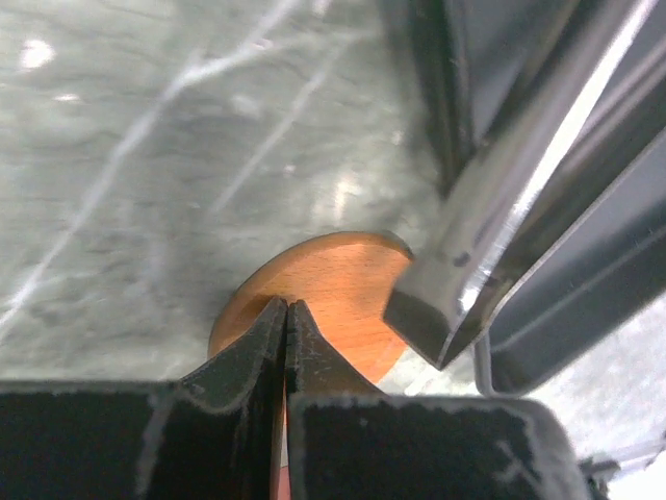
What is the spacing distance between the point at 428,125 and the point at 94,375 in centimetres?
13.5

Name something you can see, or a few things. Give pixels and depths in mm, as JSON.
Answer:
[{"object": "saucer", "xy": [324, 302], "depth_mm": 161}]

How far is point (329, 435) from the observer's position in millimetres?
32

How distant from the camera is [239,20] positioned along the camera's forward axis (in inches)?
4.16

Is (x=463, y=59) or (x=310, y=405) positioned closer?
(x=310, y=405)

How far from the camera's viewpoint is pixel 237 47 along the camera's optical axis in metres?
0.109

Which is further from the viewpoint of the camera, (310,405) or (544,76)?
(544,76)

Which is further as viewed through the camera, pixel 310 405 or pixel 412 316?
pixel 412 316

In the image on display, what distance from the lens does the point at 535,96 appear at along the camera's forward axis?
116mm

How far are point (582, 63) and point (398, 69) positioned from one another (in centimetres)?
4.8

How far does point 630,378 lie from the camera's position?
0.416 m

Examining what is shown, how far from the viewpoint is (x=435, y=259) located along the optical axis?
12.6 cm

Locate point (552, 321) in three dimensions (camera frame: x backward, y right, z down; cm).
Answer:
(-26.1, 12.4, 4.1)

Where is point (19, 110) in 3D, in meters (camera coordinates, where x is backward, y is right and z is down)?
(-0.093, -0.068, -0.030)

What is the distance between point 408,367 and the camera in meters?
0.223

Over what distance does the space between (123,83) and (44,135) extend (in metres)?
0.021

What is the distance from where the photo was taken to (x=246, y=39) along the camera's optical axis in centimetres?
10.9

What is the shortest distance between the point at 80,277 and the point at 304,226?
0.222ft
